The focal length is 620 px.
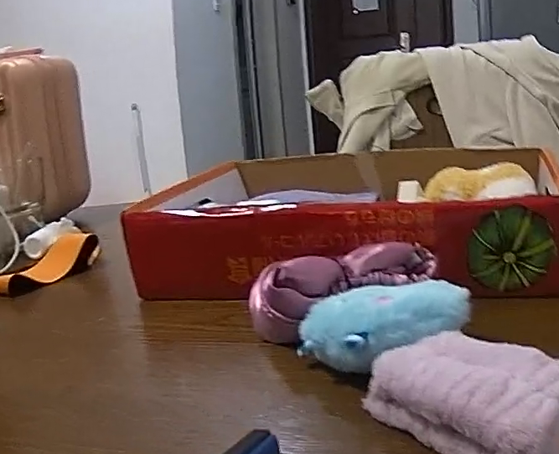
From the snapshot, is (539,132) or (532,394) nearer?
(532,394)

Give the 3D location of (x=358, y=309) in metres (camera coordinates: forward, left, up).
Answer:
(0.306, -0.039, -0.041)

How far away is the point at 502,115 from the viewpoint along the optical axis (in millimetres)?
1212

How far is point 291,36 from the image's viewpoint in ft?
15.330

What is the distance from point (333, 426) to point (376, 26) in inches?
190.26

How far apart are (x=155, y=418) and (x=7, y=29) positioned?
3.491 m

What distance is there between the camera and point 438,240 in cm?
39.9

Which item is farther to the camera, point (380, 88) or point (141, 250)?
point (380, 88)

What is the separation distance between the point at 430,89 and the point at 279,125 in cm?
323.2

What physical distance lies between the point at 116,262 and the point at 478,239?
375mm

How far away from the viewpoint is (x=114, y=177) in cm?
323.6

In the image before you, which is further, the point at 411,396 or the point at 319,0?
the point at 319,0

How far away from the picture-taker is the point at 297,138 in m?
4.832

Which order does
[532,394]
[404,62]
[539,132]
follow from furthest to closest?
[404,62] → [539,132] → [532,394]

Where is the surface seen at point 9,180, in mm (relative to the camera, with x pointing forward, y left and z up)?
(762, 356, 67)

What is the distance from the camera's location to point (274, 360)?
359mm

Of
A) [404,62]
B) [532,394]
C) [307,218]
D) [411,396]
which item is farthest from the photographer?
[404,62]

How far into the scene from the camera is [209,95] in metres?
3.395

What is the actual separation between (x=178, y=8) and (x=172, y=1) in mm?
82

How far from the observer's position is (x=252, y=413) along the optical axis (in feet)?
0.999

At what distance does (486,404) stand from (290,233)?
0.770ft

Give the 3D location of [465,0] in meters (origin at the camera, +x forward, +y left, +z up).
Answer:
(4.481, -1.355, 1.795)

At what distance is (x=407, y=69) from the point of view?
1291 millimetres
